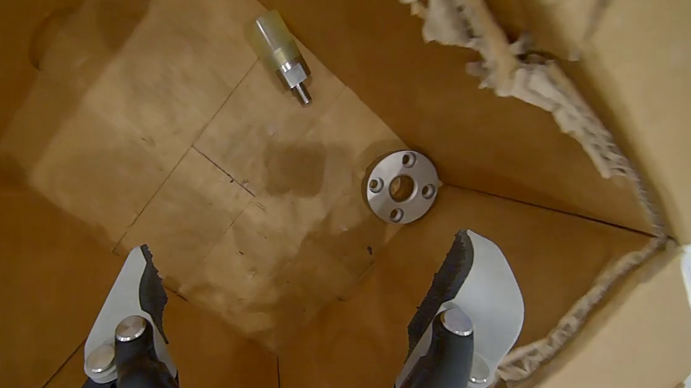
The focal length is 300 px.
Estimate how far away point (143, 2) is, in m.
0.200
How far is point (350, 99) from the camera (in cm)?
22.8
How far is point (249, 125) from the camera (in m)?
0.228
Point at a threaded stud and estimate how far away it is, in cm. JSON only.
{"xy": [281, 56], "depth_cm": 19.3}
